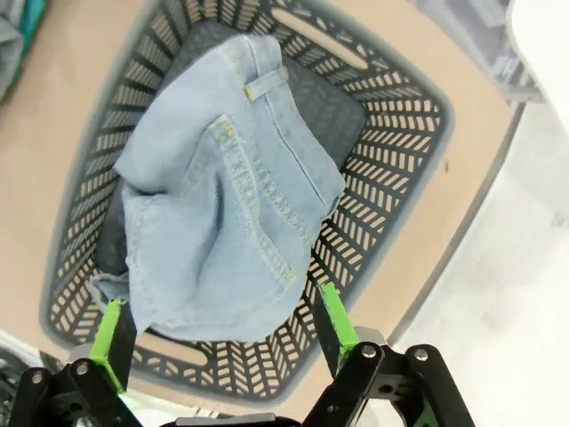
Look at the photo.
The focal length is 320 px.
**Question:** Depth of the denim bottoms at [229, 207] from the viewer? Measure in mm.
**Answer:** Depth: 184mm.

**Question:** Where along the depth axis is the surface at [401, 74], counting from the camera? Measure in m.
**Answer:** Maybe 0.197m.

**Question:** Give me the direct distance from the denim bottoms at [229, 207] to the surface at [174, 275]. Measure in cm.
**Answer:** The distance is about 6.0cm.

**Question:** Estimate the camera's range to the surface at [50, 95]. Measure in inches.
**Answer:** 9.5in, roughly.

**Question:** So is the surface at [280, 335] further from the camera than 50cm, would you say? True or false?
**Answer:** false

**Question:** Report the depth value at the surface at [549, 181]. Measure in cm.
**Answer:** 105.9cm from the camera.

